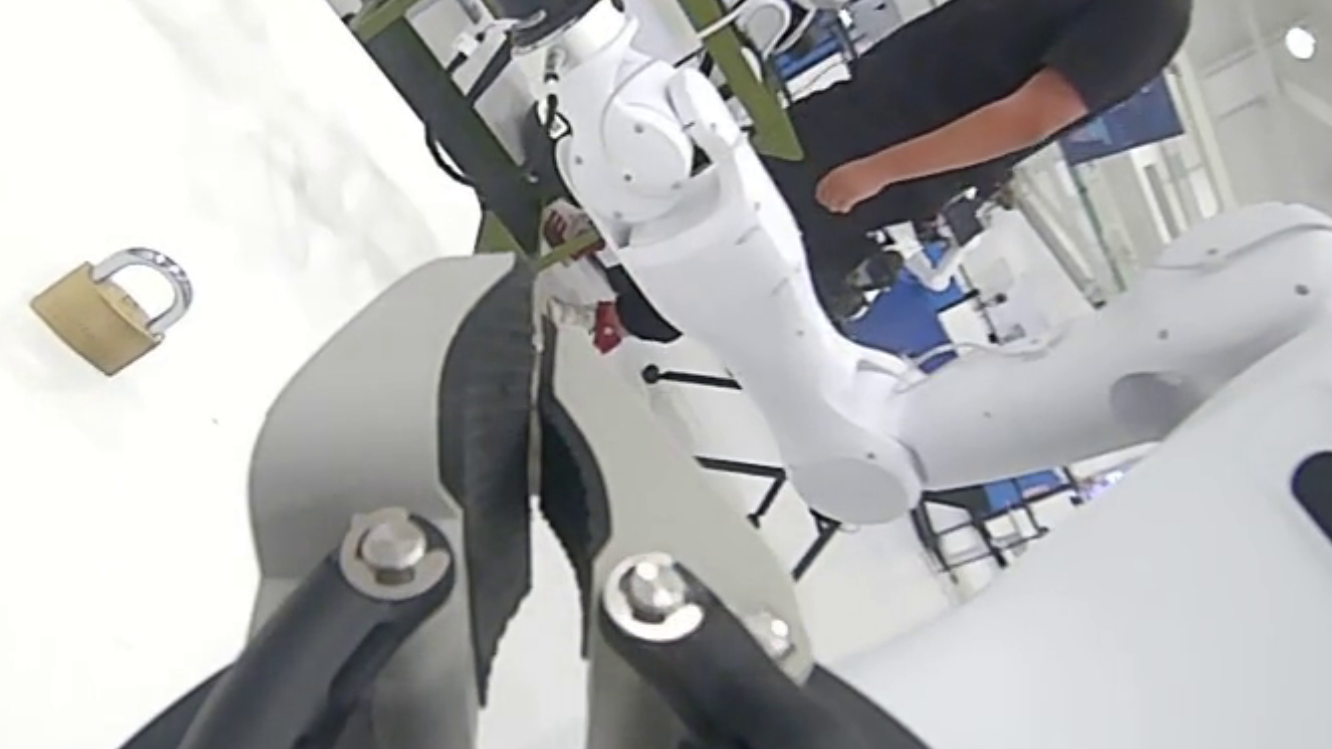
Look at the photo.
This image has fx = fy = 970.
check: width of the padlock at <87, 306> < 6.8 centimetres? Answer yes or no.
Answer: Yes.
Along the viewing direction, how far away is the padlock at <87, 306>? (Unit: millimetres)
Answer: ~392 millimetres.
